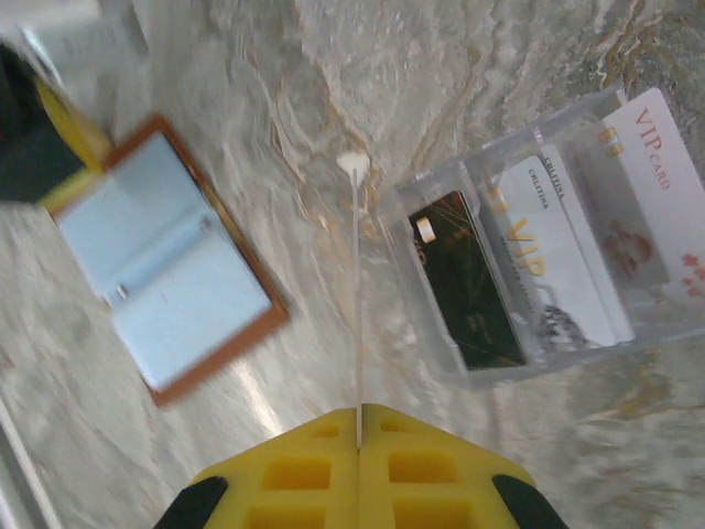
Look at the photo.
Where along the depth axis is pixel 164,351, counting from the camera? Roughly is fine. 0.26 meters
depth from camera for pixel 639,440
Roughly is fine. 0.22 meters
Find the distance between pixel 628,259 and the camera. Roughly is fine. 0.19 meters
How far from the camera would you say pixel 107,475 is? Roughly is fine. 0.28 meters
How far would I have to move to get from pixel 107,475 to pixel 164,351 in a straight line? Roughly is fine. 0.10 meters
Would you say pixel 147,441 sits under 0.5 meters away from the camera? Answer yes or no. yes
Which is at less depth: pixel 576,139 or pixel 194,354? pixel 576,139
